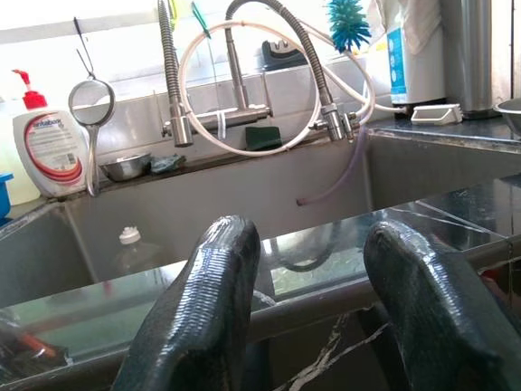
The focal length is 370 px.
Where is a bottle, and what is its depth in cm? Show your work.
Position in the image: (49, 138)
Endpoints: (22, 72), (70, 193)
Size in the image = √((70 − 22)² + (193 − 72)²) = 130 px
Real size ≈ 18.5 cm
Depth = focal length × real size ÷ size in the image = 370 × 18.5 ÷ 130 = 52.7 cm
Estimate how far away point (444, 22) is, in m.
0.53
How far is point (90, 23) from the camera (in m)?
0.58
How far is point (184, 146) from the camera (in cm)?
44.0
